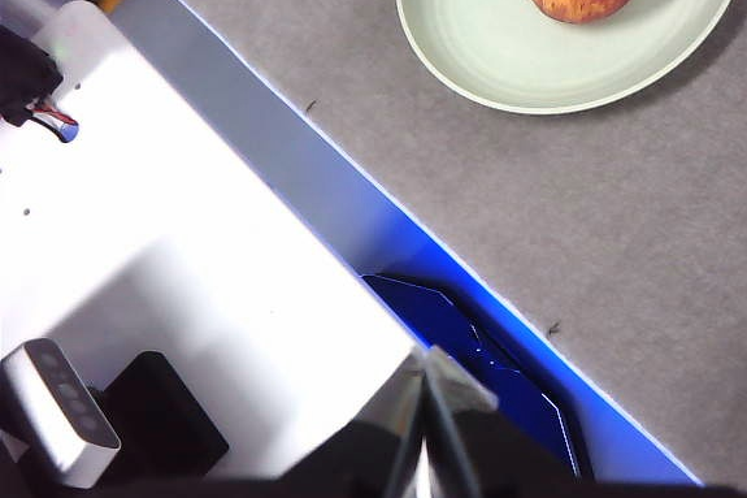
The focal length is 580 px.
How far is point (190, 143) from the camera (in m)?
0.42
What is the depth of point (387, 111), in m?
0.38
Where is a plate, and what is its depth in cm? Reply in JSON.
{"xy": [472, 21], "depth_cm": 37.6}
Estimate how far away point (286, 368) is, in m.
0.36
